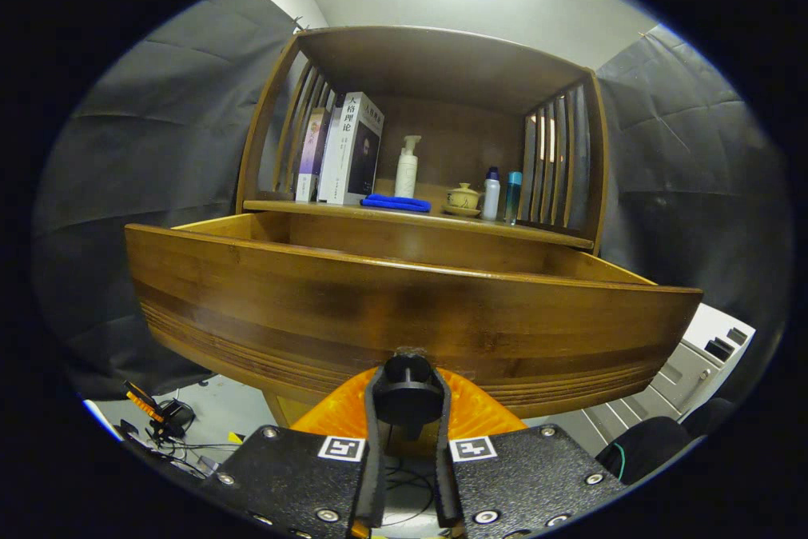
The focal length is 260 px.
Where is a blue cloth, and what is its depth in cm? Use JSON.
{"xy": [378, 200], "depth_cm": 52.1}
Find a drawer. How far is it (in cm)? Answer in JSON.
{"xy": [289, 296], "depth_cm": 14.1}
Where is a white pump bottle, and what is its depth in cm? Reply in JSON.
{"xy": [406, 161], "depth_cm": 53.4}
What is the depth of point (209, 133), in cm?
64.2
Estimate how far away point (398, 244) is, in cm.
41.9
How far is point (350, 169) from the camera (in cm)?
45.5
